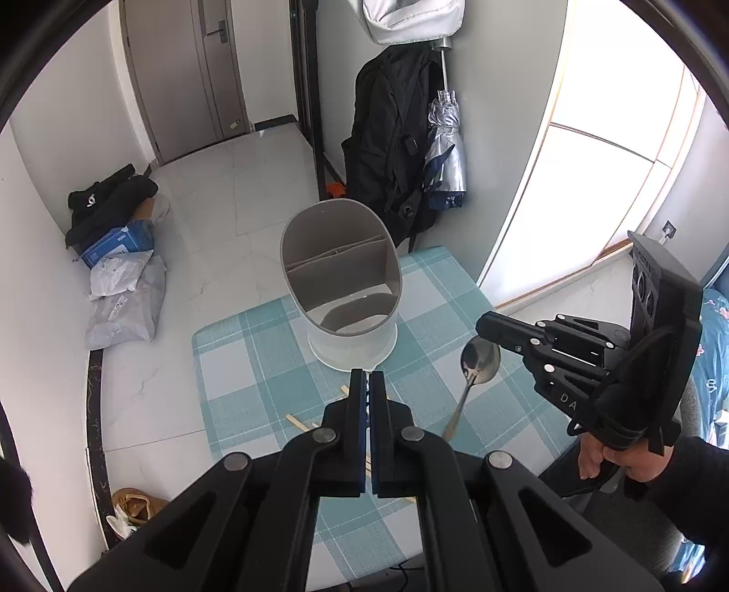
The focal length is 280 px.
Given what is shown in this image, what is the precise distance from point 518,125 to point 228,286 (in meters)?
0.997

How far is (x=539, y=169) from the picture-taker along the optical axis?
0.336 m

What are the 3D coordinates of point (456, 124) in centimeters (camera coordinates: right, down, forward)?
(16.1, -32.5, 39.0)

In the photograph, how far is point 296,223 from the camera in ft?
0.844

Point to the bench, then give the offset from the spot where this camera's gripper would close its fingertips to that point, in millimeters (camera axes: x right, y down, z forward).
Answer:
(237, 364), offset (-171, 38, 219)

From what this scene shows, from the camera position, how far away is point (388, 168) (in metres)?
0.463

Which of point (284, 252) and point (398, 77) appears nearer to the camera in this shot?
point (284, 252)

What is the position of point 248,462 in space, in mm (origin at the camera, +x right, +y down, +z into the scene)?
(-32, 42, 65)

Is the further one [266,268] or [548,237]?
[266,268]

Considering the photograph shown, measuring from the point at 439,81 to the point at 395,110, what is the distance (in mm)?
109

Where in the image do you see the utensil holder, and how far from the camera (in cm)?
(342, 292), 29.7 cm

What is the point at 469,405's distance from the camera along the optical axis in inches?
12.56

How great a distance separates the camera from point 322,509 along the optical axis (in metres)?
0.251

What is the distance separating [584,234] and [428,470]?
0.881 m

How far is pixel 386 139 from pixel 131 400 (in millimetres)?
1071

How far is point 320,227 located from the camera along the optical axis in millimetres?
274

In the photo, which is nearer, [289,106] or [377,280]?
[377,280]

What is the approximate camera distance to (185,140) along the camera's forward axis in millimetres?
1649

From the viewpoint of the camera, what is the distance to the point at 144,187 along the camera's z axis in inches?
36.55
